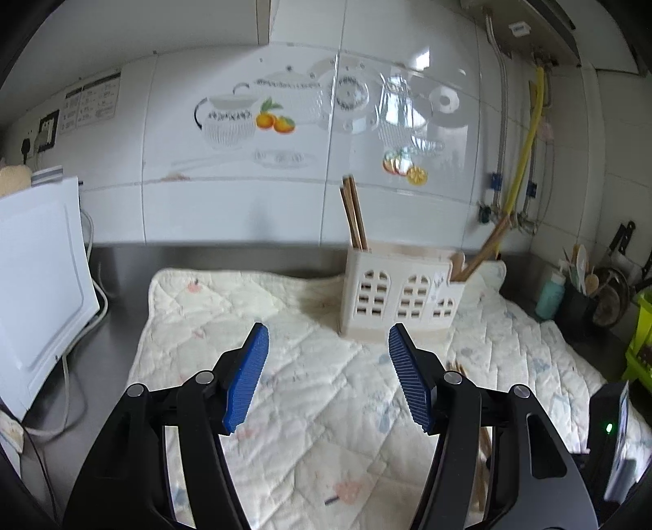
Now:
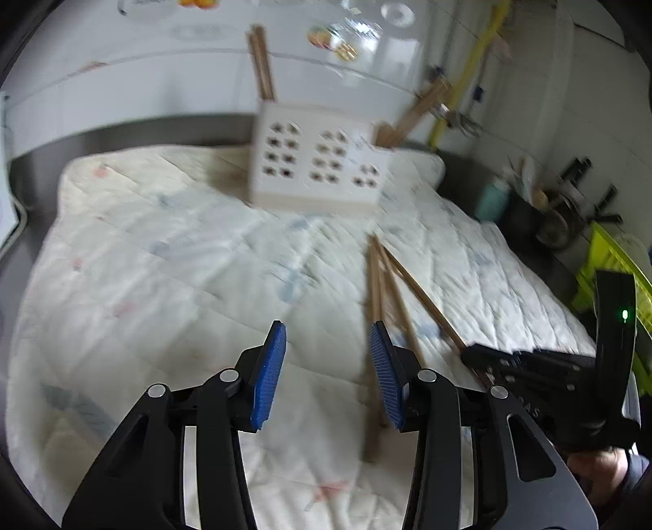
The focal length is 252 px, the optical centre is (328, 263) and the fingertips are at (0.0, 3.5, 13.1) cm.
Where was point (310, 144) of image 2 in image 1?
[398, 288]
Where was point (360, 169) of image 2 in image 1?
[439, 303]
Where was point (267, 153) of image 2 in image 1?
[360, 296]
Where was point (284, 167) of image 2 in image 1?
[374, 307]
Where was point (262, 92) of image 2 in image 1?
[354, 241]
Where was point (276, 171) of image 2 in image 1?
[367, 311]
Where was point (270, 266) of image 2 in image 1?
[369, 401]
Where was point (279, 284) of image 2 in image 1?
[377, 418]
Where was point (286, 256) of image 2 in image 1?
[381, 391]
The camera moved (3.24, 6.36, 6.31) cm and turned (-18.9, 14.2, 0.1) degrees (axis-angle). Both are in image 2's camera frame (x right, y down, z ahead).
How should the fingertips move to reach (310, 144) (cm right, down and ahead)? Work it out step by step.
Match in image 1: (398, 288)
Lens distortion: too large to triangulate
Depth by eye ≈ 28.2 cm
Right of the camera ≈ -2.2 cm
Down from the camera ≈ -14.6 cm
From the fingertips = (right, down, depth) - fingertips = (-2.2, -14.6, 28.2) - (0.0, 3.5, 13.1) = (-2.2, -18.1, 15.1) cm
Between the fingers? no
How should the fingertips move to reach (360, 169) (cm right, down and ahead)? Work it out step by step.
Match in image 1: (439, 303)
Lens distortion: too large to triangulate
Depth by eye ≈ 32.1 cm
Right of the camera ≈ 4.2 cm
Down from the camera ≈ -12.7 cm
From the fingertips = (right, down, depth) - fingertips = (4.2, -12.7, 32.1) - (0.0, 3.5, 13.1) = (4.2, -16.2, 19.0) cm
Between the fingers? no
